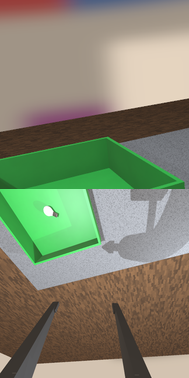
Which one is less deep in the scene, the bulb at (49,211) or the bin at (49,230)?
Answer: The bulb.
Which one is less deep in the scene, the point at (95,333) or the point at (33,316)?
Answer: The point at (33,316).
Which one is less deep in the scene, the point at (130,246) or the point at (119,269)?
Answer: The point at (130,246).
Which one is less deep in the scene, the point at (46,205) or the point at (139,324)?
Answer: The point at (46,205).
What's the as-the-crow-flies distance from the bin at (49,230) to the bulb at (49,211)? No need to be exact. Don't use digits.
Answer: Seven centimetres.
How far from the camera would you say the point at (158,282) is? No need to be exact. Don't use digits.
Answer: One hundred sixty-one centimetres.
